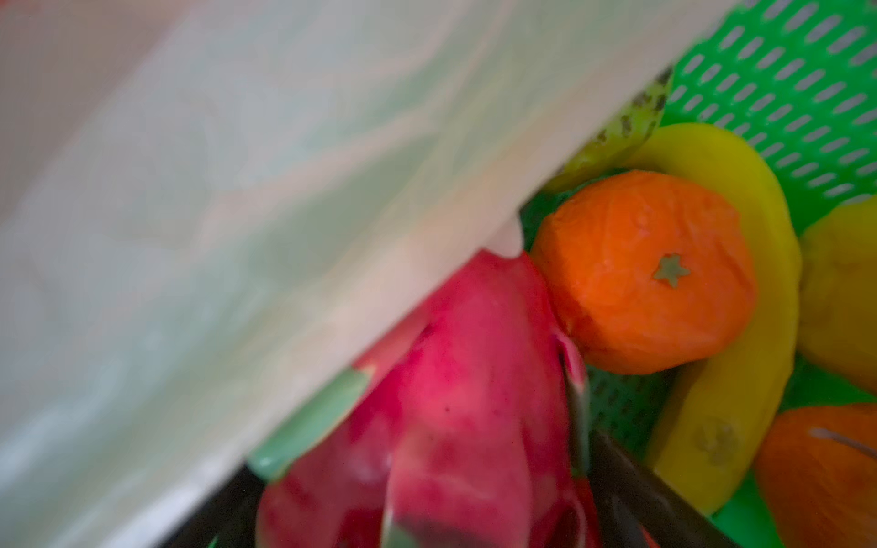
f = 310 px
The dragon fruit closer than 1 centimeter to the fingertips? Write 1 for yes and 0 for no.
=> 0
sideways + vertical offset from gripper axis to the green perforated basket at pixel column 778, row 78
Report lengths in cm. A rough figure will do.
=> right: 14, up: 10
how far in front of the tool tip is the green perforated basket at pixel column 778, row 78, along the approach
Report lengths in cm. A rough figure will do. Leave out the unit.
=> 8
